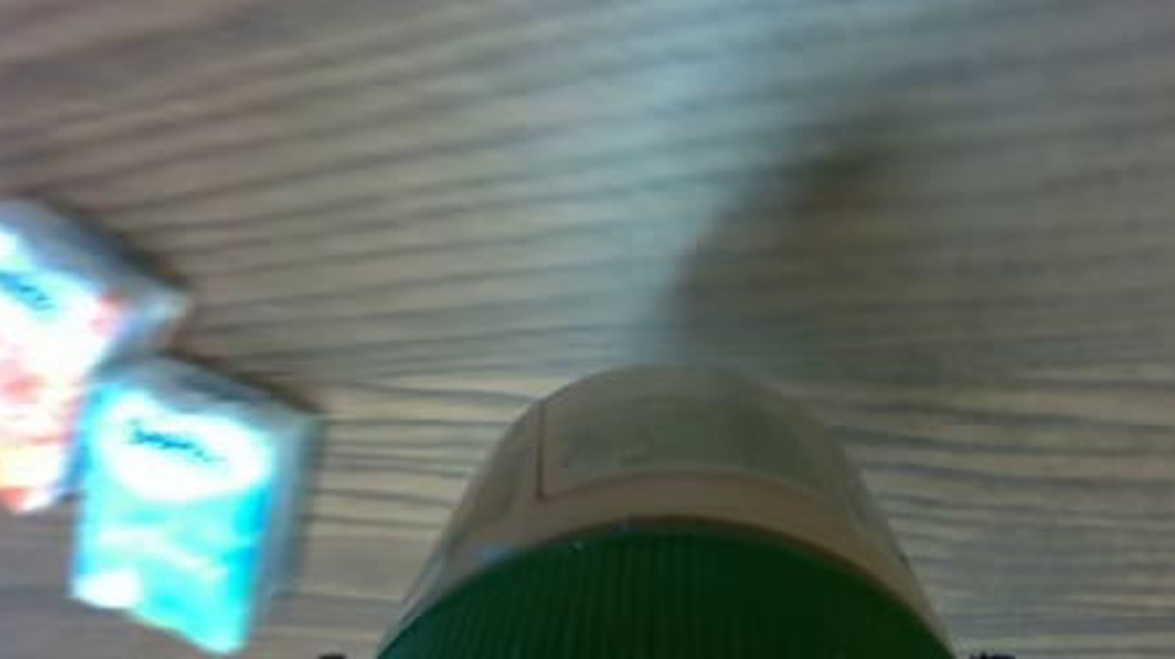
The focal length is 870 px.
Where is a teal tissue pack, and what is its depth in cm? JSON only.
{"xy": [198, 445], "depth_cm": 22.8}
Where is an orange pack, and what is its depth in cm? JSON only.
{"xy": [43, 304], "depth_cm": 21.8}
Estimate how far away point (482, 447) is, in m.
0.25
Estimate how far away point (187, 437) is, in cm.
22.7
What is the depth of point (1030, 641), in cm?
24.7
